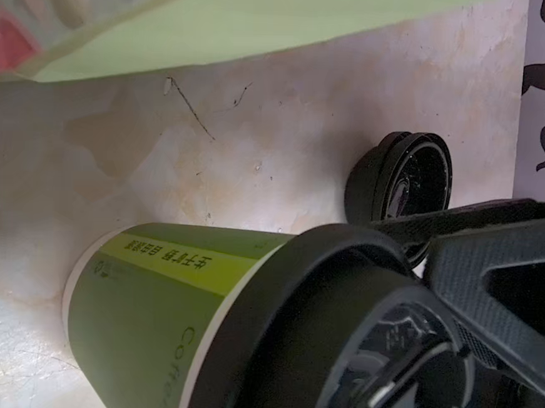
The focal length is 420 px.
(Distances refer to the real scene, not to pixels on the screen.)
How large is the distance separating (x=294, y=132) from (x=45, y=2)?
7.41 inches

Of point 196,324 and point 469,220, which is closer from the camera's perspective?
point 196,324

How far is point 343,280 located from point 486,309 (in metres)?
0.049

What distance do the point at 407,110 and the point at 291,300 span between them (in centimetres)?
28.2

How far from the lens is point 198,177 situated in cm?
20.1

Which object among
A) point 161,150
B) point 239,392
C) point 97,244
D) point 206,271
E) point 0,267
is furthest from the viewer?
point 161,150

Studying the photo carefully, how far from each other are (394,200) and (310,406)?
24.4 centimetres

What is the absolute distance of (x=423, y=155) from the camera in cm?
29.5

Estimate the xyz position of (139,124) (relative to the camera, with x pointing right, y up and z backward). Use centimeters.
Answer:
(-5.6, 3.1, -17.6)

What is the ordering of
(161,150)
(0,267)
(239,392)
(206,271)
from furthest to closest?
1. (161,150)
2. (0,267)
3. (206,271)
4. (239,392)

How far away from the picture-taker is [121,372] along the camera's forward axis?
114 millimetres

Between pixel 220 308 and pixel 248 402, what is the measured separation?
0.066ft

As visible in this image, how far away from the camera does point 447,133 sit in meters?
0.403

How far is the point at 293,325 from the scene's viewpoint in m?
0.088

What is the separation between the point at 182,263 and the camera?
11.7 cm

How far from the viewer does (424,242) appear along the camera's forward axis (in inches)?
6.28

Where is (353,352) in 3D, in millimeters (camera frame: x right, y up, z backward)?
(16, -28, -84)

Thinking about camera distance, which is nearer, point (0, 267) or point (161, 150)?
point (0, 267)

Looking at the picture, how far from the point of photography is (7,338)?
14.6 centimetres

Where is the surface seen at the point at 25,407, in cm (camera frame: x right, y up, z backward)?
(-9.4, -7.3, -15.3)

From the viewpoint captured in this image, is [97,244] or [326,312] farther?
[97,244]

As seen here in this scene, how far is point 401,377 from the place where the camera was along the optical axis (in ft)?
0.310
